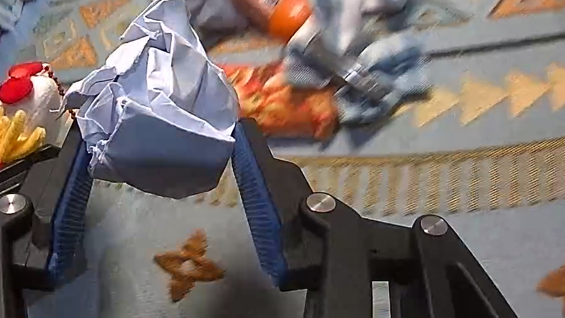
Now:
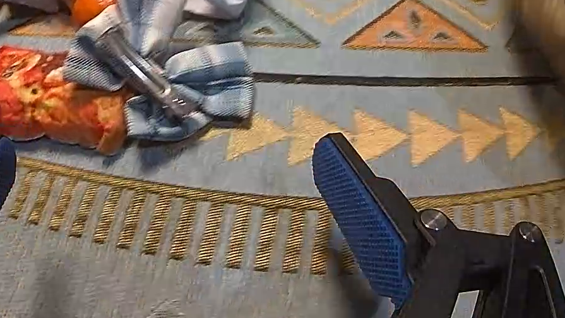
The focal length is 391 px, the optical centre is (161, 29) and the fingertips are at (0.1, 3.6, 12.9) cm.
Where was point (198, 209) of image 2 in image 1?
[401, 171]
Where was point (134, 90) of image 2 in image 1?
[338, 84]
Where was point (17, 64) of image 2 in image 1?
[232, 79]
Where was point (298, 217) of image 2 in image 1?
[476, 166]
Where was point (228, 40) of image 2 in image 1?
[401, 29]
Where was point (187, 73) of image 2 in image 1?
[377, 63]
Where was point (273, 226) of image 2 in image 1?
[458, 175]
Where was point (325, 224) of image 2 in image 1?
[495, 169]
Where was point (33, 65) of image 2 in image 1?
[248, 78]
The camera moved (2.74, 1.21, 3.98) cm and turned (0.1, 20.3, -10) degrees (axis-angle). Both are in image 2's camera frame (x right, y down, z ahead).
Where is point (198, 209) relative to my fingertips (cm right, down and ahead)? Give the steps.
Match in image 1: (401, 171)
Lens distortion: too large to triangulate
Depth by eye ≈ 14.0 cm
Right of the camera ≈ 1.5 cm
Down from the camera ≈ 7.0 cm
Offset = (right, down, depth) − fingertips = (1.5, 7.0, 14.0) − (0.1, 3.6, 12.9) = (1.4, 3.4, 1.1) cm
Would the fingertips close on that exact spot? no
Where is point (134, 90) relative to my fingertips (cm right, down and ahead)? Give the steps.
Match in image 1: (338, 84)
Lens distortion: too large to triangulate
Depth by eye ≈ 16.7 cm
Right of the camera = (x − centre x) × depth ÷ focal length = (134 − 161) × 16.7 ÷ 391 = -1.2 cm
Down from the camera = (y − centre y) × depth ÷ focal length = (90 − 29) × 16.7 ÷ 391 = 2.6 cm
Offset = (right, down, depth) − fingertips = (-1.2, 2.6, 16.7) − (0.1, 3.6, 12.9) = (-1.3, -1.0, 3.8) cm
Would the fingertips close on that exact spot? no
